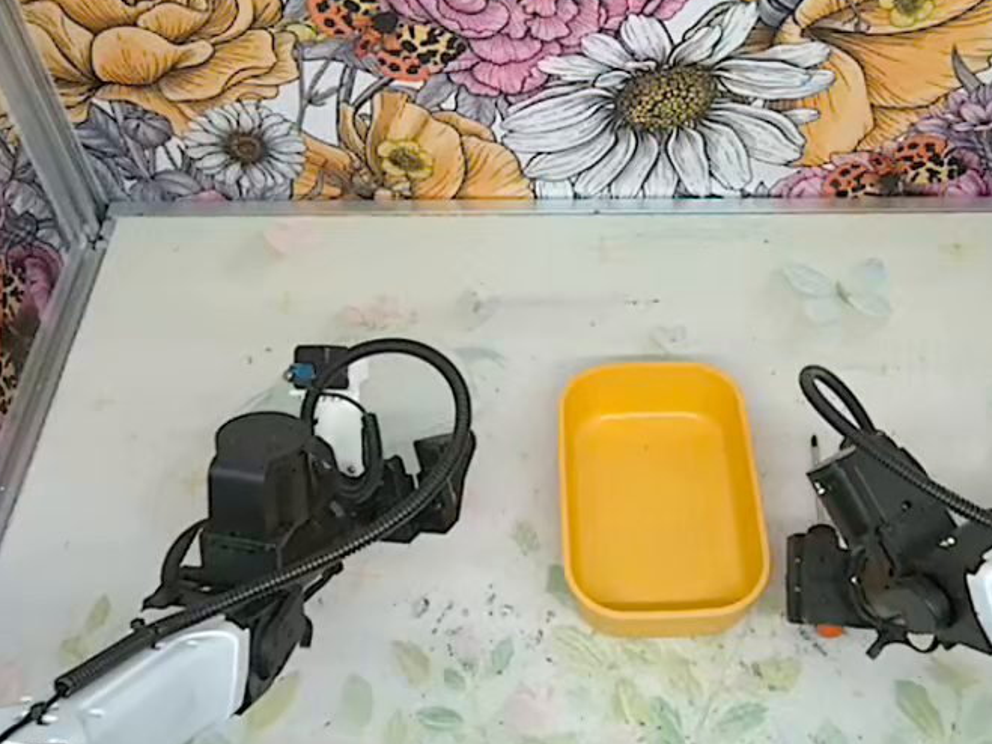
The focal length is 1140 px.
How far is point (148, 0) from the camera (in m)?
1.080
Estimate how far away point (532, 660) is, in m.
0.919
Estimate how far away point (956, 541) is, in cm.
68.9
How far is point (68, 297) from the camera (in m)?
1.226
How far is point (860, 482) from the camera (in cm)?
74.6
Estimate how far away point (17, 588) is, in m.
0.966
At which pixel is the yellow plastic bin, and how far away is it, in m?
(663, 518), 0.996 m
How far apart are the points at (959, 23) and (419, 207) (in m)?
0.601
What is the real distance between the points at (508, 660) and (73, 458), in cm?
45.2
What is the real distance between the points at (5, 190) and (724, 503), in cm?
76.0
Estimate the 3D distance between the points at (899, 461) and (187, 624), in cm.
44.6
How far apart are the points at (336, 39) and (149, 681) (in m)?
0.717
